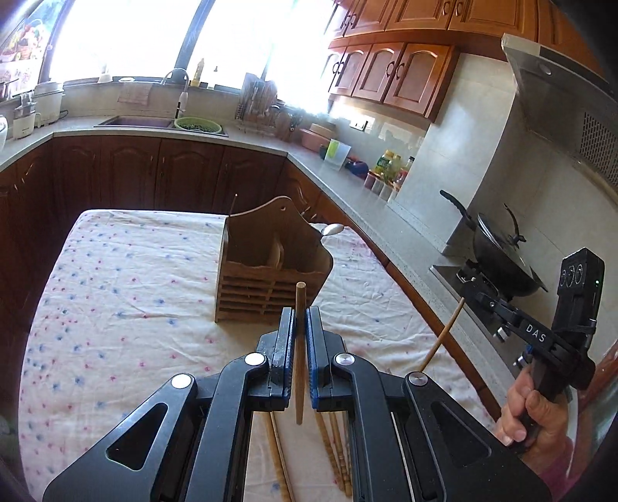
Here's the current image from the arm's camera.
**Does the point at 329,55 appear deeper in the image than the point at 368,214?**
Yes

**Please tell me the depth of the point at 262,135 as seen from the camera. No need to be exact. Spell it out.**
One hundred fifty-one centimetres

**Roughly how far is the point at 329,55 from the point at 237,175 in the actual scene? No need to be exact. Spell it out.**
One hundred twenty-five centimetres

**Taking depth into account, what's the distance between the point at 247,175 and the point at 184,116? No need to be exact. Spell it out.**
Seventy centimetres

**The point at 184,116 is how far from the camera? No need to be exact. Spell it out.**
One hundred thirty centimetres

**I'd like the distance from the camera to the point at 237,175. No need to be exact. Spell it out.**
One hundred twenty-six centimetres

